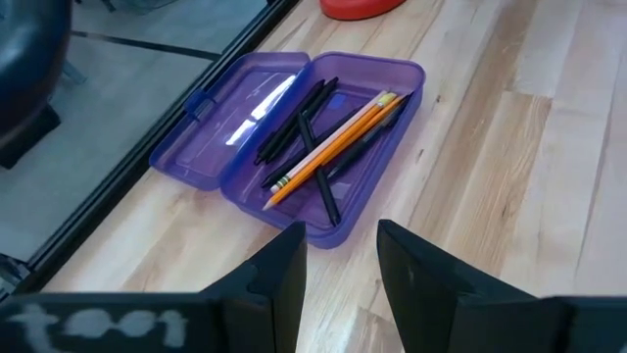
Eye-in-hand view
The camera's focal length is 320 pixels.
Input: Is it the case that the surface at (44, 192) is closer to the camera than the surface at (549, 156)?
Output: No.
Input: Is the surface at (249, 35) at less than 40 cm from the camera?
Output: No.
Input: whether the surface at (512, 161) is farther from the viewer than the surface at (474, 108)
Output: No.
Input: Estimate, in the real 3D scene, the distance from the surface at (549, 156) to the surface at (434, 210). Use cm. No need to be exact. Tell me briefly.
Output: It's about 11 cm.
Input: Next, the distance between the surface at (342, 207) and the surface at (249, 35). Use cm. No need to be exact. Tell me briefly.
Output: It's about 34 cm.
Input: Tell me if the surface at (434, 210) is beyond 50 cm from the camera.
Output: No.
